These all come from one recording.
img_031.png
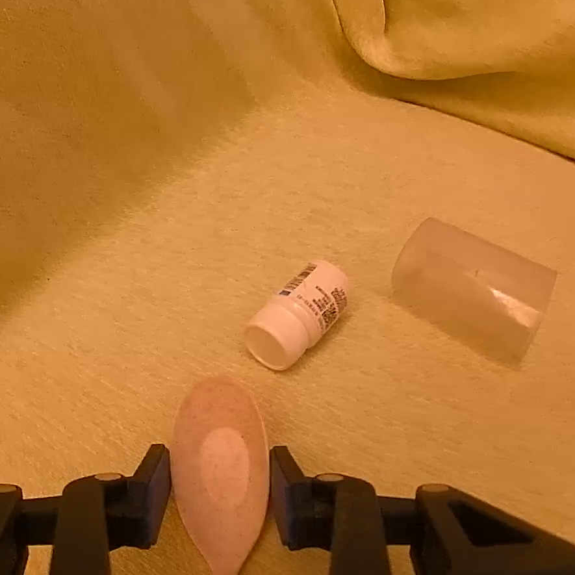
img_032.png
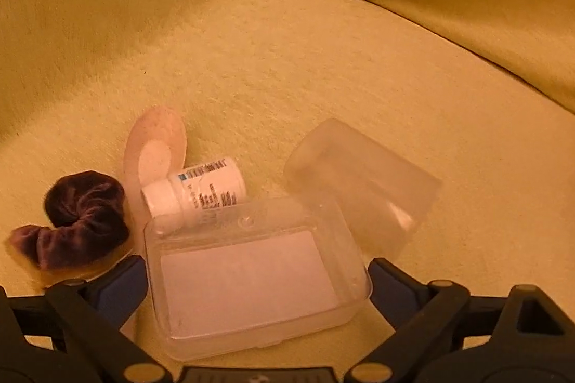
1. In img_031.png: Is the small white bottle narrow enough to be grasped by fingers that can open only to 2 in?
yes
